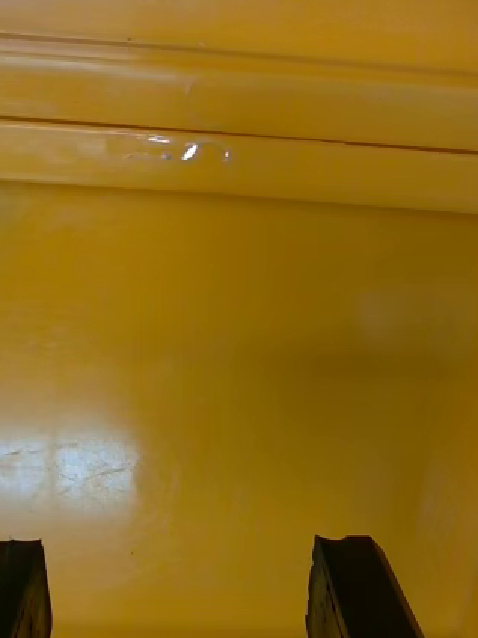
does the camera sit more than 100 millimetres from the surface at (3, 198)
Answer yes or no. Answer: yes
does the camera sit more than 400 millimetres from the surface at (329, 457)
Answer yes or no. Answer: no
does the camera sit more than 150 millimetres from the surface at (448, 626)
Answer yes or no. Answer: yes
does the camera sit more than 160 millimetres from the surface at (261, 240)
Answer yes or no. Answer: yes
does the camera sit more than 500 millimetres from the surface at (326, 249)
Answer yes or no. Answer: no
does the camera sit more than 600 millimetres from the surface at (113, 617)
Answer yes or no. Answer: no
